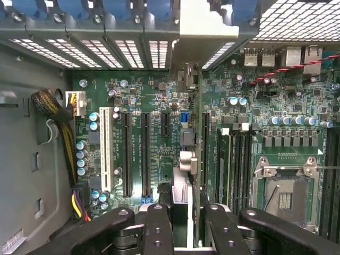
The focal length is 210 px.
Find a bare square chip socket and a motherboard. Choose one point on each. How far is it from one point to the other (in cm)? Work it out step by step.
Bare square chip socket: at (284, 197), depth ≈ 23.6 cm
Motherboard: at (160, 101), depth ≈ 22.1 cm
Gap in the image plane ≈ 17.7 cm
Depth gap = 23.6 - 22.1 = 1.5 cm
Total distance = √(gap in the image plane² + depth gap²) = √(17.7² + 1.5²) = 17.8 cm
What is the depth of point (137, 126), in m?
0.222
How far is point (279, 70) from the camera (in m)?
0.187
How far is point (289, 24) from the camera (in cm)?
14.6
